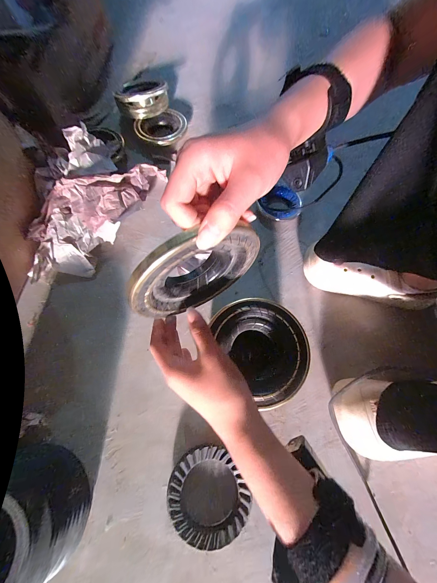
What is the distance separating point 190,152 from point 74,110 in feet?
2.03

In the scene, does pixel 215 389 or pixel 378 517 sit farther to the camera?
pixel 378 517

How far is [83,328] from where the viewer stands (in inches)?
15.88

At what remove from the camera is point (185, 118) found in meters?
0.59

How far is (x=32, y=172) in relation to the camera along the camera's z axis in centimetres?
39.8

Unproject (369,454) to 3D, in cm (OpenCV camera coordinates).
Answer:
(22.0, 23.8, 33.4)

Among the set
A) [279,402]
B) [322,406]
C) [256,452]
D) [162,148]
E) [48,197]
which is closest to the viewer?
[256,452]

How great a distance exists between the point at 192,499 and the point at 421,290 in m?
0.48

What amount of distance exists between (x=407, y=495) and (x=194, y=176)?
1.678ft

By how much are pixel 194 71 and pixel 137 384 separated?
3.029ft

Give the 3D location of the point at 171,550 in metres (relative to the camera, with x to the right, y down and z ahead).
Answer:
(-0.063, 0.346, 0.305)

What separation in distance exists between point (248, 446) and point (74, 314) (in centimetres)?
38.2

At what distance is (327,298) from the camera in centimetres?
44.0

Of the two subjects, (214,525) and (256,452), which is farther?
(214,525)

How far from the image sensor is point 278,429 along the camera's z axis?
0.36 metres

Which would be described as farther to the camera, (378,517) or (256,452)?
(378,517)

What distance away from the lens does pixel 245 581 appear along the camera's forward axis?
0.29 m

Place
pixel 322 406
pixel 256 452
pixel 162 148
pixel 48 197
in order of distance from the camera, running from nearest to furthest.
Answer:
pixel 256 452 → pixel 322 406 → pixel 48 197 → pixel 162 148

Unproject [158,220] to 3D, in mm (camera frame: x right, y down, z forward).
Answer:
(-129, -153, 491)

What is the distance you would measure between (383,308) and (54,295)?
621mm

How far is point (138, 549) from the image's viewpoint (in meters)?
0.30

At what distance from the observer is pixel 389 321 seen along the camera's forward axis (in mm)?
438

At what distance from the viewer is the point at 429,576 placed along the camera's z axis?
1.017 feet
